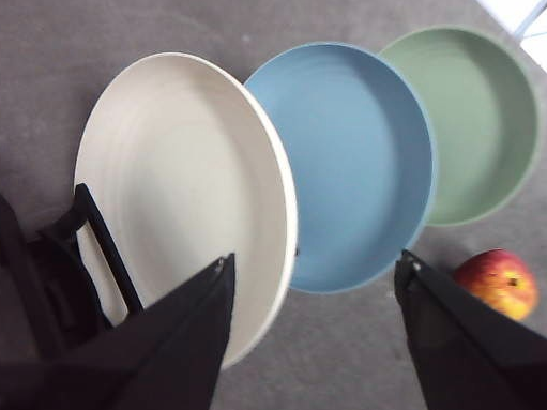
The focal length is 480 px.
Question: With respect to the gripper's fingertips, which is closer: the apple or the blue plate at <350, 123>?
Answer: the blue plate

Question: In the camera image, which side of the green plate at <472, 88> is the hand on: right or left?
Answer: left

Question: Does moving the gripper forward 20 centimetres result in the fingertips passing the green plate at <472, 88>? True or false?
Answer: false

Question: To get to the apple, does the green plate at <472, 88> need to travel up or down in the frame?
Answer: down

